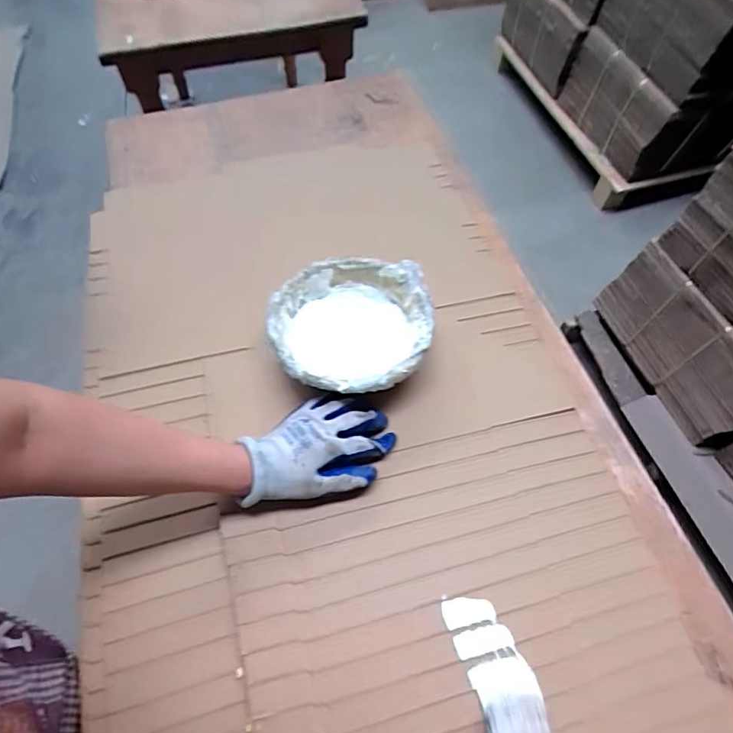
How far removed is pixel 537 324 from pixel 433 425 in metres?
0.24

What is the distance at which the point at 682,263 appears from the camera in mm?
1272

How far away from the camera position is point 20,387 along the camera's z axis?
1.182 feet

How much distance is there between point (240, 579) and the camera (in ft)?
1.65

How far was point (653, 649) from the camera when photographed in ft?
1.62

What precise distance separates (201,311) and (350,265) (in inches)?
21.02

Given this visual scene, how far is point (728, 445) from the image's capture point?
1.30 metres

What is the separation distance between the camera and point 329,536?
523mm

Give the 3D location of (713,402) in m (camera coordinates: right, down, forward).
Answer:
(0.874, 0.091, 1.284)

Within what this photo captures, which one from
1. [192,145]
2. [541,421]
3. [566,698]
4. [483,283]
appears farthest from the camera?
[192,145]

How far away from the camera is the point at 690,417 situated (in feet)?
4.39

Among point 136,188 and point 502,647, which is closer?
point 502,647

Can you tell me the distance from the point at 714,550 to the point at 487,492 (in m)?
1.12

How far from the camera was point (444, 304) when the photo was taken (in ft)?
2.29

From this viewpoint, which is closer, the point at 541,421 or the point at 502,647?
the point at 502,647

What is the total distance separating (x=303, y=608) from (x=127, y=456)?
9.06 inches

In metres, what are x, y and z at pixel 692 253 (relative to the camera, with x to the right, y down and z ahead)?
(0.793, -0.274, 1.250)

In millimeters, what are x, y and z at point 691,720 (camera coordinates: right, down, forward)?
(306, 334, 468)

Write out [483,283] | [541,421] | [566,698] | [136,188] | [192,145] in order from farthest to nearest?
[192,145] → [136,188] → [483,283] → [541,421] → [566,698]

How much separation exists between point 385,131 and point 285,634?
826mm

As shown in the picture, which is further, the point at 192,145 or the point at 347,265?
the point at 192,145

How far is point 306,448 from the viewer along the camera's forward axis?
513 millimetres

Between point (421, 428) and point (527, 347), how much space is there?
0.20 meters
